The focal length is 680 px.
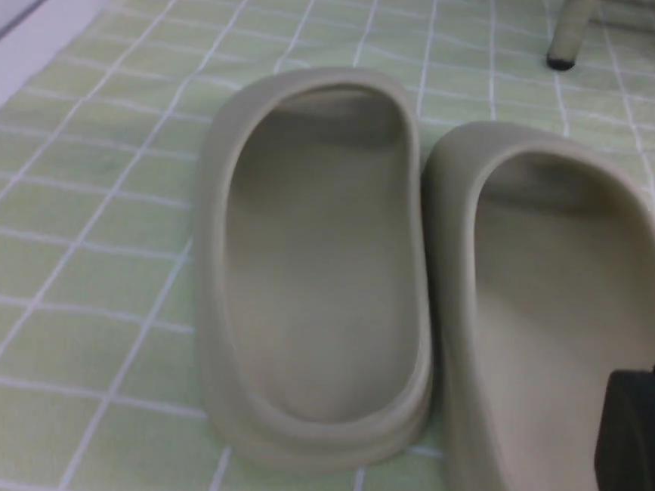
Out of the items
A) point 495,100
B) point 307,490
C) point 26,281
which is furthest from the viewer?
point 495,100

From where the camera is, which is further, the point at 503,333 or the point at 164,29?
the point at 164,29

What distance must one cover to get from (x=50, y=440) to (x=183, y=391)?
0.046 m

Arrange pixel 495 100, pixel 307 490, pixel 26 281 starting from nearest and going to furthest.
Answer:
pixel 307 490, pixel 26 281, pixel 495 100

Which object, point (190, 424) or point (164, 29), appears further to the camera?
point (164, 29)

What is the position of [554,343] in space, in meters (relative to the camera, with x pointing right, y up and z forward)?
(0.096, -0.041, 0.281)

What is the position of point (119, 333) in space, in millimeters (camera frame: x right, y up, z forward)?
(-83, -36, 283)

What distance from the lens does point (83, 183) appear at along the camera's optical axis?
353 mm

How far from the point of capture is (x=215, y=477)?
0.781ft

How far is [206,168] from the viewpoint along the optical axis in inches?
11.73

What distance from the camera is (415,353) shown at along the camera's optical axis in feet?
0.822

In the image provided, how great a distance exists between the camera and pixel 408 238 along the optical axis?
0.299 metres

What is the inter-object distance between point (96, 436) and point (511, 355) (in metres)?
0.160

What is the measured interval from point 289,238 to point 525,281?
4.30 inches

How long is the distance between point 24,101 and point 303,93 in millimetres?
192

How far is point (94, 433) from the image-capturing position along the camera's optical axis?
24.8 cm

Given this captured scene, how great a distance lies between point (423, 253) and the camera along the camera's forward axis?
0.943 feet

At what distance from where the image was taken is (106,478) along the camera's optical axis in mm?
236

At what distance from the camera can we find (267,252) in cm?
30.5

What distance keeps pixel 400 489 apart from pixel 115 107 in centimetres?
27.8

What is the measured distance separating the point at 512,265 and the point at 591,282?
36 mm

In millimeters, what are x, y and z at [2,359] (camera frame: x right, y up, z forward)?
(-122, -43, 270)

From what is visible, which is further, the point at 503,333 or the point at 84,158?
the point at 84,158
